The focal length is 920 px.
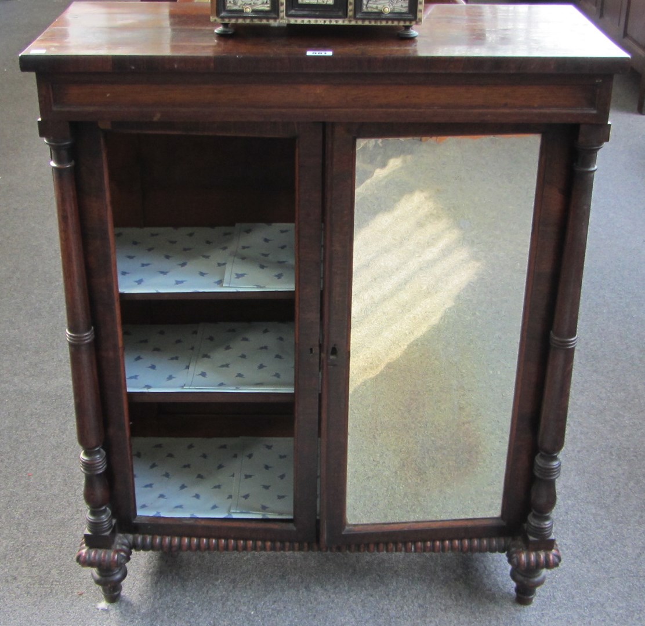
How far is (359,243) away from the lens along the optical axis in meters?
1.40

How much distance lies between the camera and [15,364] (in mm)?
2320

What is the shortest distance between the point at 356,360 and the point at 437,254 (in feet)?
0.71

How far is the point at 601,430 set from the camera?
2.11 metres

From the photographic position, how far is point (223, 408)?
6.14ft

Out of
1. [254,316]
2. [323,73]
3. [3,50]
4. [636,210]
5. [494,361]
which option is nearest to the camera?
[323,73]

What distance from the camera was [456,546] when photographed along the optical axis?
163 centimetres

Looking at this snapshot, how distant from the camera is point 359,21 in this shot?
1.31 metres

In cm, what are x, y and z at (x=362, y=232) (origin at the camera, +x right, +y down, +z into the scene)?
(6, -12, 139)

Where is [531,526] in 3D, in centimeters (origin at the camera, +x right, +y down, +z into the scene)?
(36, 37, 159)

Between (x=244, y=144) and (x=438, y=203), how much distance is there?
425 mm

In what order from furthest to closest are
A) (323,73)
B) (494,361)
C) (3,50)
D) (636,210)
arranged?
(3,50)
(636,210)
(494,361)
(323,73)

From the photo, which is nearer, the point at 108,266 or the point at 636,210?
the point at 108,266

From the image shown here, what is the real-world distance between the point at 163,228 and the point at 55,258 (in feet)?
4.07

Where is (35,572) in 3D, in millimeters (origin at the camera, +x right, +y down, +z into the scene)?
(-537, 485, 1714)

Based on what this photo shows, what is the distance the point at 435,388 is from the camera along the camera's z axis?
4.99 feet

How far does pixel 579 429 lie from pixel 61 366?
4.18 ft

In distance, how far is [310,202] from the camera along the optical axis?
53.0 inches

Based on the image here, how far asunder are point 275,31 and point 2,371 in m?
1.31

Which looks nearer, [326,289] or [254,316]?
[326,289]

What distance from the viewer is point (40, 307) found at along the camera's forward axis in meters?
2.56

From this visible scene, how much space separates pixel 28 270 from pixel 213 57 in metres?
1.68

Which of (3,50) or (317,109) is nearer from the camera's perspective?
(317,109)
